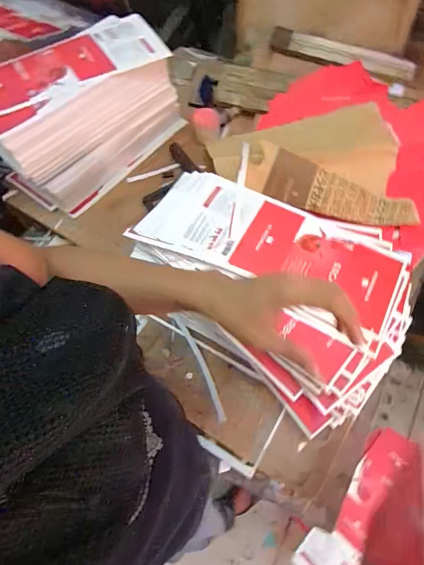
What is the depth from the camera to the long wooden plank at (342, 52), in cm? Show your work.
Opposite edges: (271, 37), (414, 74)
Actual span across the view ≈ 39.2 cm
Span in the image = √((414 - 271)² + (74 - 37)²) = 148 px
Focal length ≈ 370 px
Depth = focal length × actual span / span in the image = 370 × 39.2 / 148 = 98.0 cm
